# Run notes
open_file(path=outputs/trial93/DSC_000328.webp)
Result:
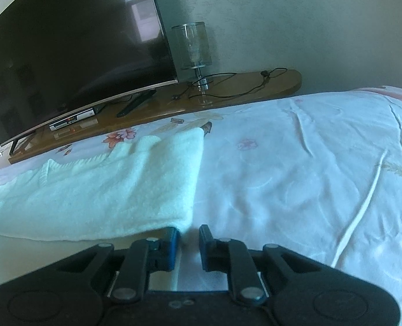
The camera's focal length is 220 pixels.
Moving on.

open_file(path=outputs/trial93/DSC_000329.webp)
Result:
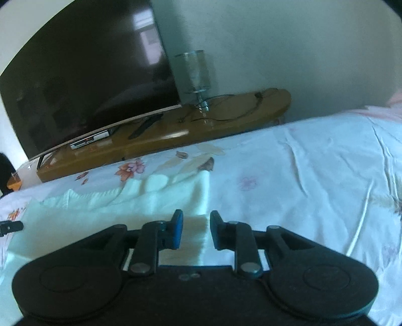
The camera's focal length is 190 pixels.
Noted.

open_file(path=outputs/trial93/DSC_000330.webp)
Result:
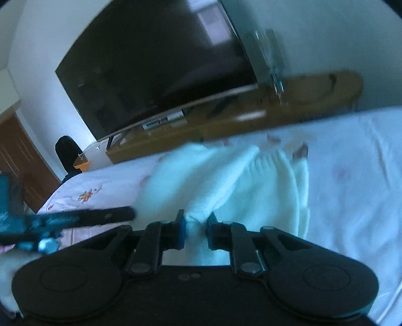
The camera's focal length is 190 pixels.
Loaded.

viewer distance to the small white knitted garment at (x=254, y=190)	9 inches.
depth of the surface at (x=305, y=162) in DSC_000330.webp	9 inches.
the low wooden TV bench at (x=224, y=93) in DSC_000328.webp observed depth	28 inches.
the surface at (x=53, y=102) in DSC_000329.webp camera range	28 inches.
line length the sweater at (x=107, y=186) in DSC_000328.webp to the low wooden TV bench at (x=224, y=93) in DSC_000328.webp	23 inches.
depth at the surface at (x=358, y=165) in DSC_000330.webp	7 inches.
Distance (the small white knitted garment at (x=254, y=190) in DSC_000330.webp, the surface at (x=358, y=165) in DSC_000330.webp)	6 inches.
